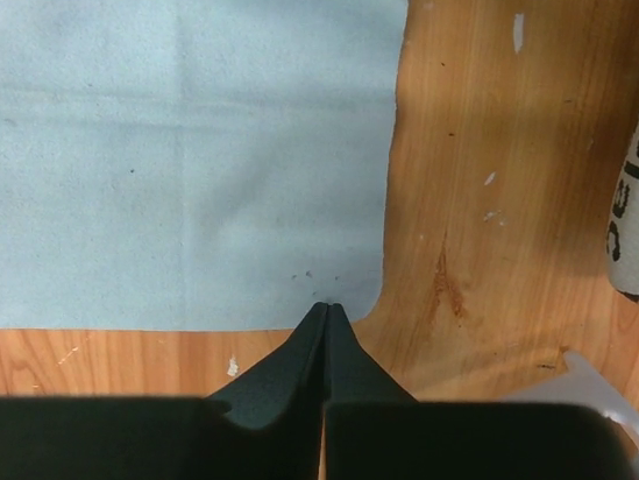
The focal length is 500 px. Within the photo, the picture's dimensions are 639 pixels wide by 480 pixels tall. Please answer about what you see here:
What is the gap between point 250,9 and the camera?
122mm

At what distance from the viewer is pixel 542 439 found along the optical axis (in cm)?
3.1

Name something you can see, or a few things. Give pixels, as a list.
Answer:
- pale band [620, 439]

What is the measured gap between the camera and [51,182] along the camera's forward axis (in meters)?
0.135

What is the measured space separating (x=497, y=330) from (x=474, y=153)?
5.8cm

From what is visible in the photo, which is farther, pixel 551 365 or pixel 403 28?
pixel 551 365

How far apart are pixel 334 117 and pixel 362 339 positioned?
69mm

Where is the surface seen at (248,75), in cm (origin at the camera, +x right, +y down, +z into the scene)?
(-1.8, -4.1, 12.7)

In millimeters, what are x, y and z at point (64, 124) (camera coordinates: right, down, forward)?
(-64, -29, 130)

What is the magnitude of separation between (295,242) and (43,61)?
77 millimetres

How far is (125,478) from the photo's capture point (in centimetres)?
3.1

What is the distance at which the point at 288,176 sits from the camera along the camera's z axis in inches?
5.39

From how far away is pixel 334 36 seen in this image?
4.91 inches

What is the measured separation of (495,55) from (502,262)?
0.059 meters

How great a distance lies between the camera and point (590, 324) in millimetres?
157

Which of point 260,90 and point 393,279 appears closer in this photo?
point 260,90

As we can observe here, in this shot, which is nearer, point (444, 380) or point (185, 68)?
point (185, 68)

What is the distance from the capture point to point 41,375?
15.7cm
